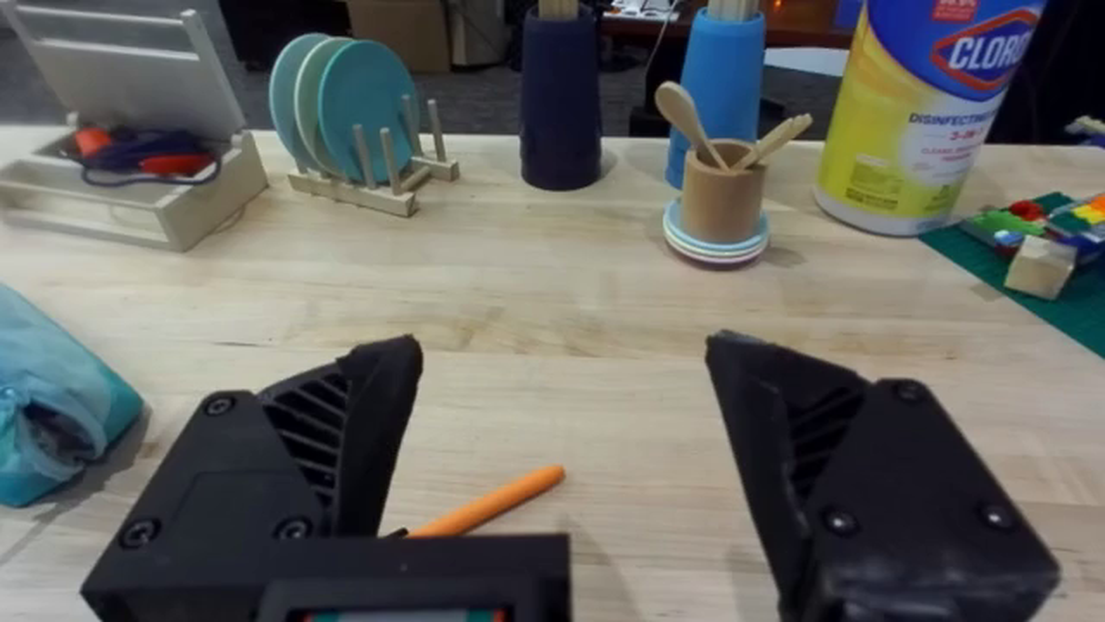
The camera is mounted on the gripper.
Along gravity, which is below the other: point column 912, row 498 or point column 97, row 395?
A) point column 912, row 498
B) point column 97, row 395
B) point column 97, row 395
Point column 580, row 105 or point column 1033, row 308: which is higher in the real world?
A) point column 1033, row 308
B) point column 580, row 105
B) point column 580, row 105
